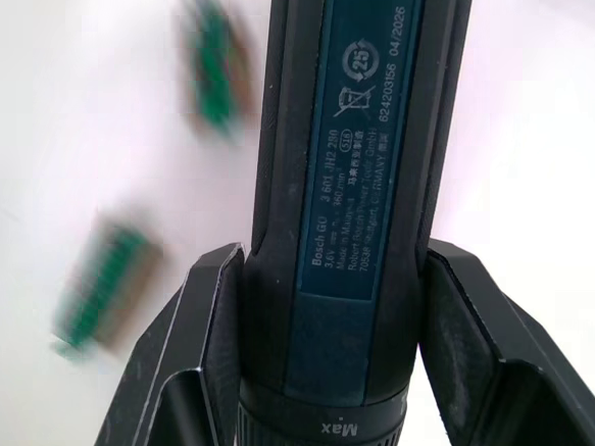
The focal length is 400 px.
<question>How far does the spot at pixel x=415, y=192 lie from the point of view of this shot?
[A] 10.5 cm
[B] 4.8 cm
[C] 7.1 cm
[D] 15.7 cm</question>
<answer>[C] 7.1 cm</answer>
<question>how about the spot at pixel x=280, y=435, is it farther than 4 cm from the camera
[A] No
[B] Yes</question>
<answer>[B] Yes</answer>
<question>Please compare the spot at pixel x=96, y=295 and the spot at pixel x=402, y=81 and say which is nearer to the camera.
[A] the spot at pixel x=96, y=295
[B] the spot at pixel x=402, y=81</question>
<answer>[B] the spot at pixel x=402, y=81</answer>
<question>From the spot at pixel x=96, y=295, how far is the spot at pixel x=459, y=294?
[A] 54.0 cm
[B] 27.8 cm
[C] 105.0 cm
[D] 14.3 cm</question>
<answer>[D] 14.3 cm</answer>
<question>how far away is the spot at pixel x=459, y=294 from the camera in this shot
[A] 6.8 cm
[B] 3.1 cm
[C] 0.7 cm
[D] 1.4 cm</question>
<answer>[A] 6.8 cm</answer>
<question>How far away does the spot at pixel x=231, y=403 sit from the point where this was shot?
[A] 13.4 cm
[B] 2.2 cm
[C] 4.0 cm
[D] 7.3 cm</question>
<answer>[D] 7.3 cm</answer>
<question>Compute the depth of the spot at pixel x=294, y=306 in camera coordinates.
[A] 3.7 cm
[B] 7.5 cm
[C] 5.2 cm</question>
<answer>[B] 7.5 cm</answer>
